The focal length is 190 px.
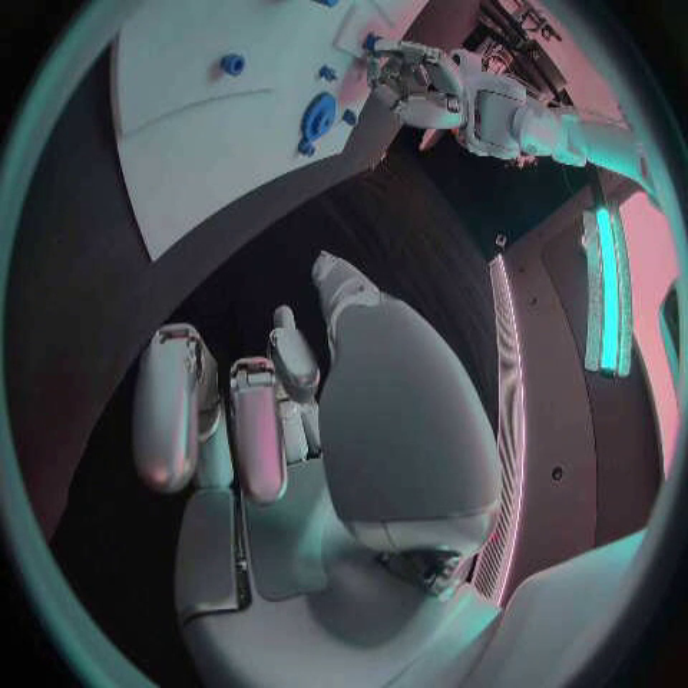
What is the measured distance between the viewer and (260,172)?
0.21 meters

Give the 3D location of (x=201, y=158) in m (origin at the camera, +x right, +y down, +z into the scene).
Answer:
(-0.124, -0.136, 0.120)

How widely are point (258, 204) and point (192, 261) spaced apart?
130 mm

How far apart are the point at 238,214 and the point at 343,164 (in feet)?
1.05

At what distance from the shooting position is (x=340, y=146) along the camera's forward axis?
32.7 cm

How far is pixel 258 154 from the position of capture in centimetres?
17.9

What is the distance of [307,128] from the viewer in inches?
7.67

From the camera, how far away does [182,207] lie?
13.8cm

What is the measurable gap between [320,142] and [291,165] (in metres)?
0.07

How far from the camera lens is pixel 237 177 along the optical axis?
0.18m

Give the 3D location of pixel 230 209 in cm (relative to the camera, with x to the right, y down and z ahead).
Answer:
(-15.0, -15.0, 22.3)

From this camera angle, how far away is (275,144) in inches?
7.43

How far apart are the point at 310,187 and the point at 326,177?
0.190 feet

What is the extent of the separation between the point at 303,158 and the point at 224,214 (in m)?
0.15

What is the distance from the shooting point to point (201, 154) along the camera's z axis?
11.7cm

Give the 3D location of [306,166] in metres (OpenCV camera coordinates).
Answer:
(-0.057, -0.261, 0.299)

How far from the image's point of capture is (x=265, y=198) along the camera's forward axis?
10.97 inches
